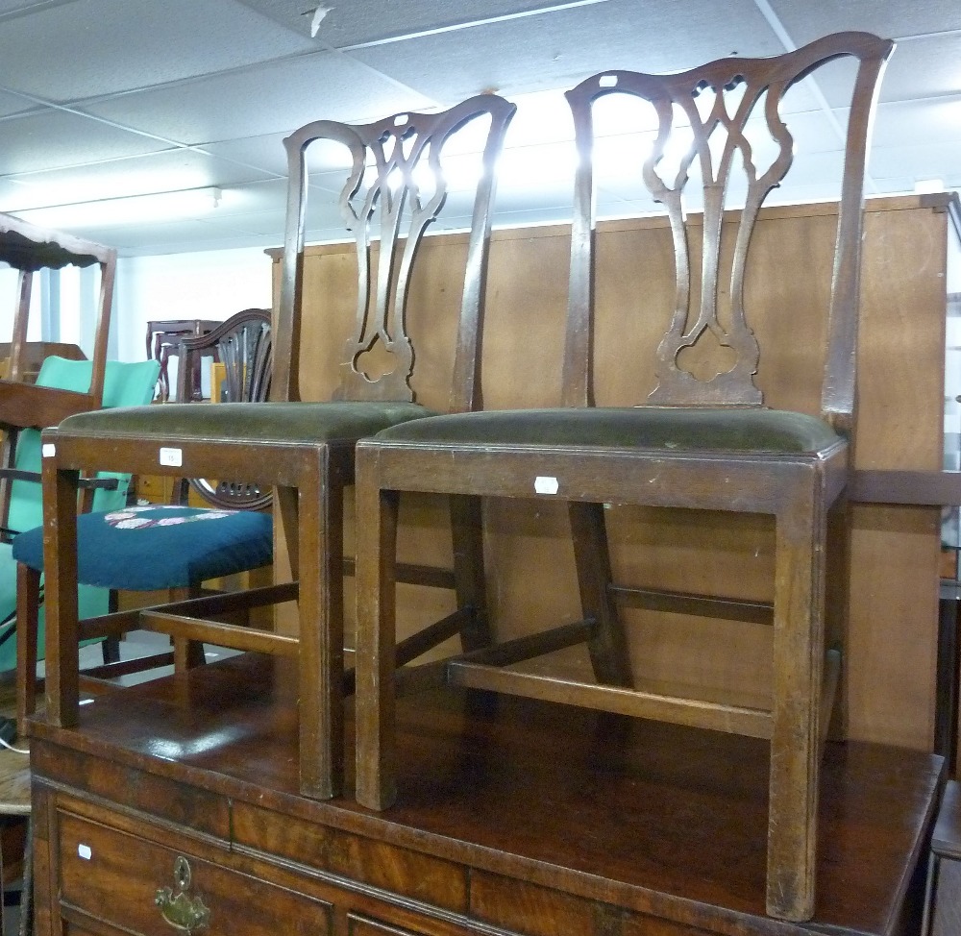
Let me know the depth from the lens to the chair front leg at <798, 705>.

It's 1.384 metres away.

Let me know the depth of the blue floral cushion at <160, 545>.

It's 2.243 metres away.

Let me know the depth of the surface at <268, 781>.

It's 1.697 metres away.

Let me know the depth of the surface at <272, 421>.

It's 1.684 metres away.

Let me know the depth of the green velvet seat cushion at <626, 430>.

It's 1.468 metres away.

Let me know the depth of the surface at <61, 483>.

It's 1.868 metres away.

